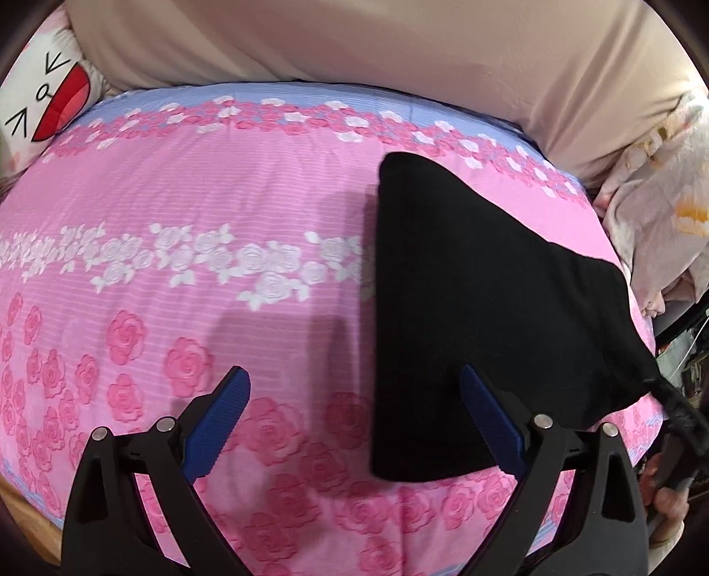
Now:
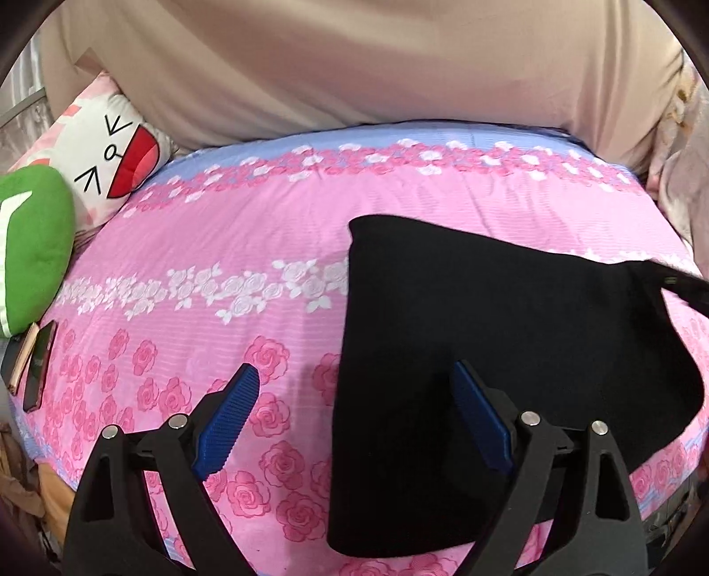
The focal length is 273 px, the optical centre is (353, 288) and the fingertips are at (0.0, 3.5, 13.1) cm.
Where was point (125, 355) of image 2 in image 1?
[19, 322]
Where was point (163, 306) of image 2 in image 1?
[51, 269]
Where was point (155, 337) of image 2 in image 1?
[42, 304]
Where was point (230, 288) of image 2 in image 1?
[108, 252]
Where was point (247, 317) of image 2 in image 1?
[117, 287]
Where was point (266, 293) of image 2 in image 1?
[137, 261]
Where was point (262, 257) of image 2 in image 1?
[142, 219]
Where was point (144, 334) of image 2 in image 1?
[34, 299]
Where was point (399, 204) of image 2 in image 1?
[300, 169]
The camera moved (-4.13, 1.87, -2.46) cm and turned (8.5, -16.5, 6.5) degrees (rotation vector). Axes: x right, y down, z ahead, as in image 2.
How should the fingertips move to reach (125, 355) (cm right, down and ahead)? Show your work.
Same point in image 1: (19, 322)
Lens distortion: too large to triangulate
Estimated depth ≈ 20.0 cm
Right of the camera ≈ -23.3 cm
Down from the camera ≈ 6.9 cm
From the fingertips = (right, down, depth) − fingertips = (-23.3, 6.9, 20.0) − (0.0, 3.5, 13.1) = (-23.3, 3.4, 6.9) cm
Between the fingers? no
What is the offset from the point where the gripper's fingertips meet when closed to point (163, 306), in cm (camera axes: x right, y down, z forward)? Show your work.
Same point in image 1: (51, 269)
Lens distortion: large, but it mostly cancels out here
Corrected for the turn = (51, 269) rotated by (-8.5, 16.5, -6.5) degrees = (187, 333)
Disparity in y = 333 − 306 = 27 px
Pixels from centre = 333 − 288 = 45 px
Depth = (focal length × move down − pixels from centre × move ahead) ÷ disparity = (273 × 1.87 − 45 × (-2.46)) ÷ 27 = (510.51 − (-110.7)) ÷ 27 = 621.21 ÷ 27 = 23.0 cm
Right of the camera ≈ -19.4 cm
Down from the camera ≈ 1.9 cm
From the fingertips = (right, down, depth) − fingertips = (-19.4, 1.9, 23.0) − (0.0, 3.5, 13.1) = (-19.4, -1.6, 9.9) cm
Between the fingers? no
